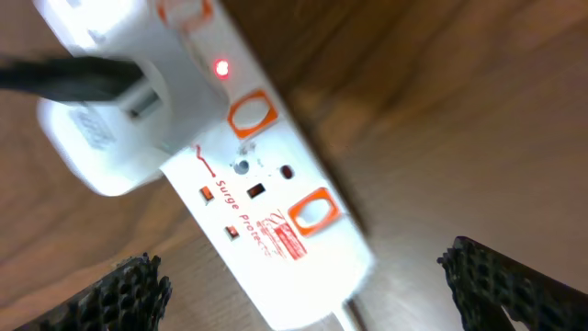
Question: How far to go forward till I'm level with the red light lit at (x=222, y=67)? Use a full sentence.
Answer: Along the tool axis, the red light lit at (x=222, y=67) sits beyond the tool tip by 6.8 centimeters.

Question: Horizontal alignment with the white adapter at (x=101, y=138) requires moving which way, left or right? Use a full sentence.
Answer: Relative to my fingers, the white adapter at (x=101, y=138) is on my left.

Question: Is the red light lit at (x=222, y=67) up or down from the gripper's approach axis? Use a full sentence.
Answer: In gripper coordinates, pointing straight at the red light lit at (x=222, y=67) requires the gripper to move up.

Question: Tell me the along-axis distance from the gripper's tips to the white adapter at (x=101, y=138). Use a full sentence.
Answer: Depth-wise, along the approach, the white adapter at (x=101, y=138) lies in front of the fingers by 3.0 centimeters.

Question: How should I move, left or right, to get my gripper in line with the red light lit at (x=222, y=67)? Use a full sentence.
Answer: In the photo, the red light lit at (x=222, y=67) is found to the left of the gripper.

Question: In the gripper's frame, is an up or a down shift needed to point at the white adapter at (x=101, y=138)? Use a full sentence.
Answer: To aim directly at the white adapter at (x=101, y=138), the end effector must shift, in its own frame, up.

